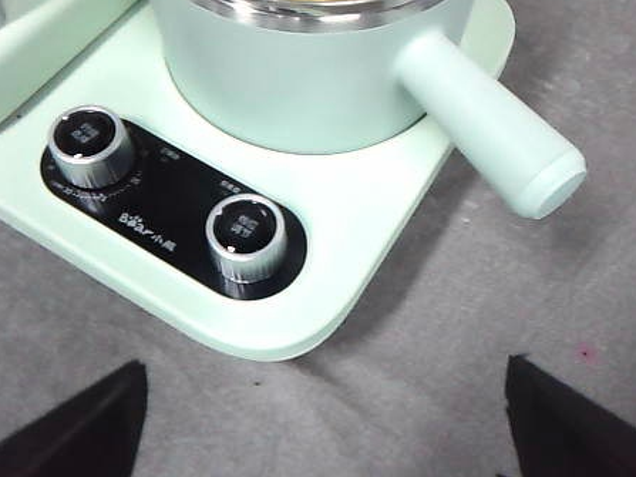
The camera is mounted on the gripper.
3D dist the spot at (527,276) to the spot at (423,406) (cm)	9.2
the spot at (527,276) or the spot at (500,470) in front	spot at (500,470)
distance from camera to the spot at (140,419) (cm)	12.1
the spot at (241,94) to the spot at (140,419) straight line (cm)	18.8
